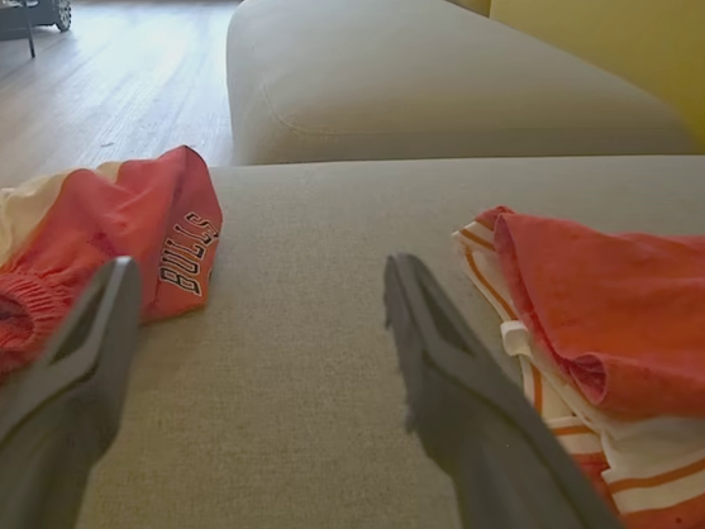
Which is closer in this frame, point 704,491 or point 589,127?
point 704,491

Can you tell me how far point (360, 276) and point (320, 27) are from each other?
3.057 feet

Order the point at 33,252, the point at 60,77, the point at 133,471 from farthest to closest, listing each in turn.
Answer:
the point at 60,77
the point at 33,252
the point at 133,471

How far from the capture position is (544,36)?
1.38 metres

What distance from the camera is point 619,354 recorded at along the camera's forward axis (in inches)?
11.36

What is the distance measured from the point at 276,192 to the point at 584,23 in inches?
38.44

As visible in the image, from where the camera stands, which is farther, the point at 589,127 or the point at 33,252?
the point at 589,127

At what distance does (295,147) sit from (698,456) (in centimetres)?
57.4

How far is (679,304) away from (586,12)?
106.6 centimetres

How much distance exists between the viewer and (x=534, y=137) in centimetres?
79.8

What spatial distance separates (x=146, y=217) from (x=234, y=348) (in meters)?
0.08

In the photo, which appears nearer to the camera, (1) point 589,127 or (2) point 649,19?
(1) point 589,127

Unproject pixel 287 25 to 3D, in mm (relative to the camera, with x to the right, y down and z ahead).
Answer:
(-125, -469, 1182)

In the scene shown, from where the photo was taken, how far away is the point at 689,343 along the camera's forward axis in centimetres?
29.3

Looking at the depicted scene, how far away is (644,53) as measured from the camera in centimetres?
102.3

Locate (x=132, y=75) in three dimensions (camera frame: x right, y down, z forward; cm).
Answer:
(-81.0, -70.1, 216.2)

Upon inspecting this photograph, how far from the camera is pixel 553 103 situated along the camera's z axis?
32.58 inches

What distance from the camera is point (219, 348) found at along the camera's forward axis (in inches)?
12.33

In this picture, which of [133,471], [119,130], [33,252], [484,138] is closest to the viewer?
[133,471]

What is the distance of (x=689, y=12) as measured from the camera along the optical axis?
3.009ft

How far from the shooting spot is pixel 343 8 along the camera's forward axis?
1.35 meters

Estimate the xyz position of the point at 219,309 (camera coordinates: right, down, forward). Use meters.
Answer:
(-0.074, 0.025, 0.339)

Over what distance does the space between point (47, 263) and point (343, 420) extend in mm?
158
